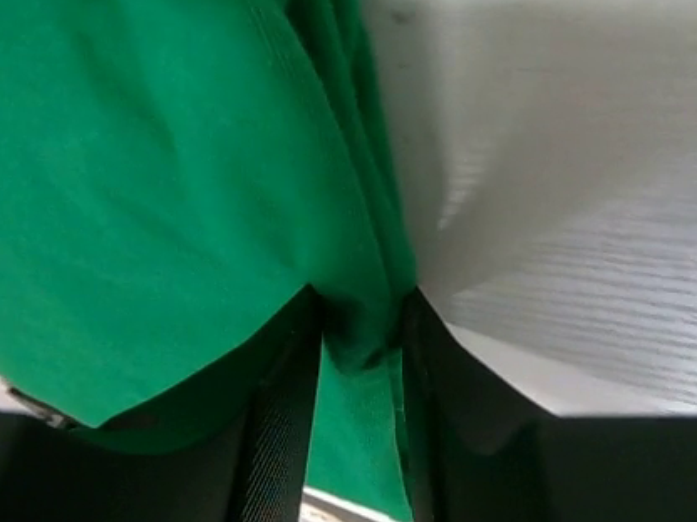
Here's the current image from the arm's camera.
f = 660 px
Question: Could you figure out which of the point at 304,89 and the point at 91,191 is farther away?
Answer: the point at 91,191

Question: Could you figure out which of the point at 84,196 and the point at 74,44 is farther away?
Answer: the point at 84,196

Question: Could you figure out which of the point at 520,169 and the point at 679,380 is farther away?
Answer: the point at 679,380

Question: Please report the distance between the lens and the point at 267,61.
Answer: about 3.8 in

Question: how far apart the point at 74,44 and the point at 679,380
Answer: about 5.1 in

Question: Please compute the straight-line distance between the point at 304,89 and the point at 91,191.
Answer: about 3.1 in

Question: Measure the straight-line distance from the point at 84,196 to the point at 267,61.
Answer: about 3.2 in

